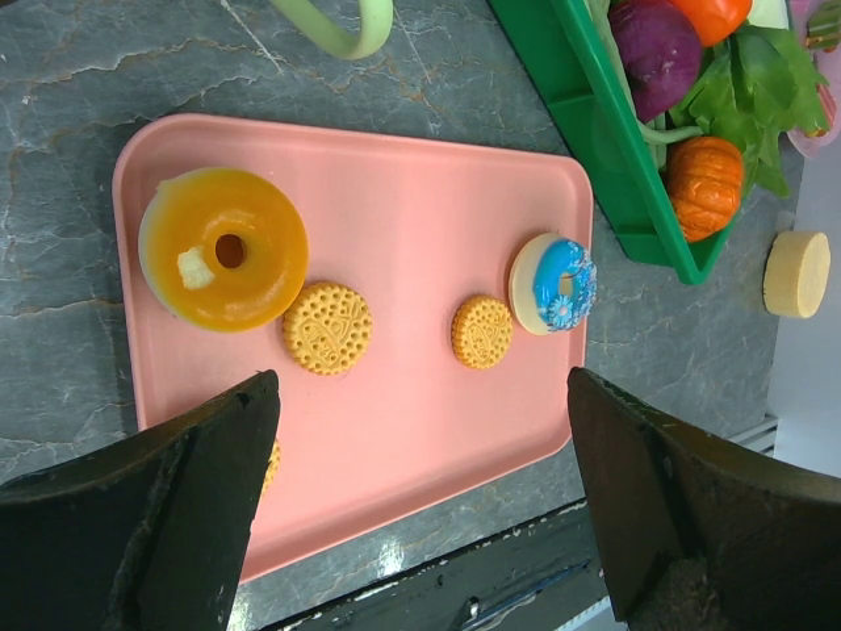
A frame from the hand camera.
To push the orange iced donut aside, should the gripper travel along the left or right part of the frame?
left
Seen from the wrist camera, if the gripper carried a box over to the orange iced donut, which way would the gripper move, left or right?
left
